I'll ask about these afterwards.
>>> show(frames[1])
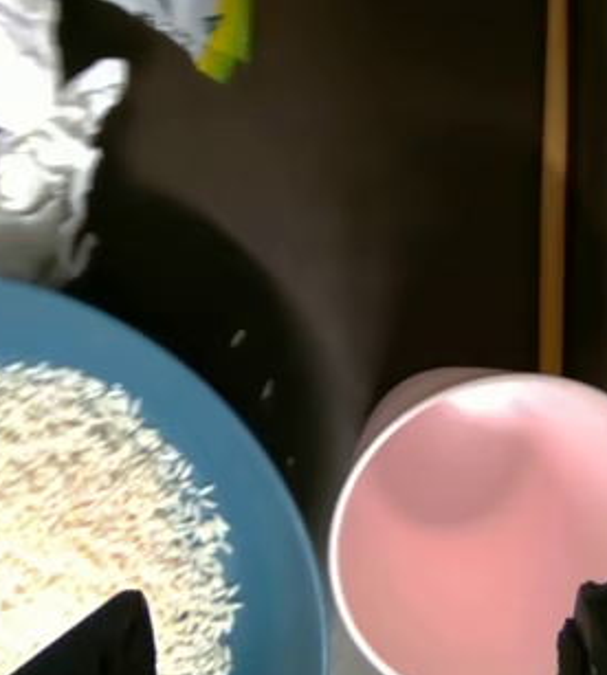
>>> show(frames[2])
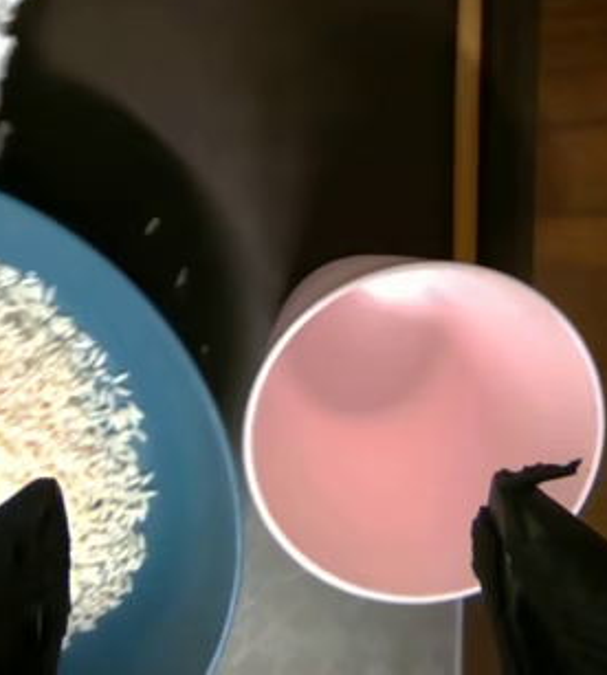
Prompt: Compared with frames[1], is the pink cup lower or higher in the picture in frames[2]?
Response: higher

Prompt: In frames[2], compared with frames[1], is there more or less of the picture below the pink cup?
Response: more

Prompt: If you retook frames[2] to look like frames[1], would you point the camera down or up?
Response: up

